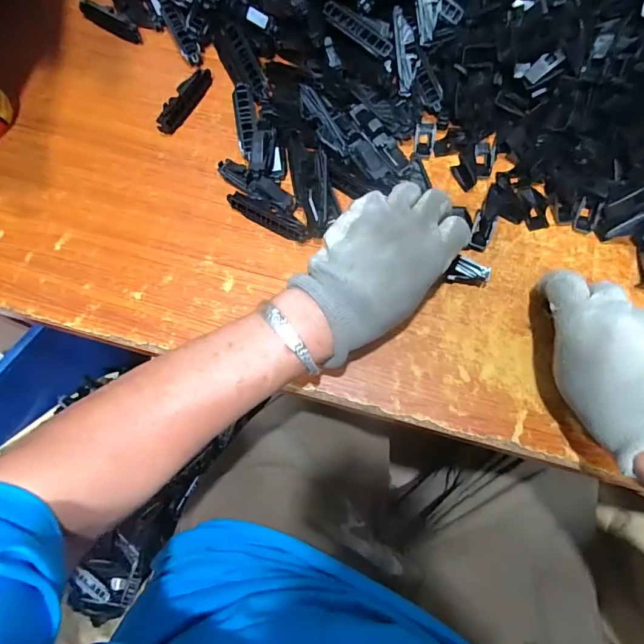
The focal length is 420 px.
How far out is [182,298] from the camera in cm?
36.1

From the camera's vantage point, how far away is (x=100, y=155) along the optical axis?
0.414 m

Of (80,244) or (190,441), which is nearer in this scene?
(190,441)

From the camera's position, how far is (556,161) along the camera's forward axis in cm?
38.3

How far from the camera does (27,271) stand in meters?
0.373

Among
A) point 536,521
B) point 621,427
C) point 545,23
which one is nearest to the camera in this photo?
point 621,427

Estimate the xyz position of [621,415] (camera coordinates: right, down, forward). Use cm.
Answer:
(18.5, 5.8, 26.0)

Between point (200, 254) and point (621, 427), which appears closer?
point (621, 427)

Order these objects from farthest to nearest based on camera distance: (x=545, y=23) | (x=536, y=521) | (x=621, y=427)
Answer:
1. (x=536, y=521)
2. (x=545, y=23)
3. (x=621, y=427)

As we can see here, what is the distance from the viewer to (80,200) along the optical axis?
1.309 ft

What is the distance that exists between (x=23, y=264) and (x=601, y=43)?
52.9 cm

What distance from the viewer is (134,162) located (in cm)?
41.0

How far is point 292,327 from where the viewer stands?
11.04 inches

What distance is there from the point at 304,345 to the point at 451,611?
0.285 metres

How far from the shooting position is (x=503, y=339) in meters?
0.344

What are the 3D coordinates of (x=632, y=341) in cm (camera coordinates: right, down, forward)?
(19.3, 1.2, 26.2)

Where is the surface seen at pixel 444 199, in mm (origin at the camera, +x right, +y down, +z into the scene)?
(89, -89, 306)

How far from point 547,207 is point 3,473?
1.443 ft

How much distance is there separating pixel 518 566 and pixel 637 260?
0.298 m

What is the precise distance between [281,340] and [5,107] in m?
0.387

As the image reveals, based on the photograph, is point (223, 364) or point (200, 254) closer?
point (223, 364)

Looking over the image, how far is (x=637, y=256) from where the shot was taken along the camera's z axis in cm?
36.0

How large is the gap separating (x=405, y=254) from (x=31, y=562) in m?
0.266
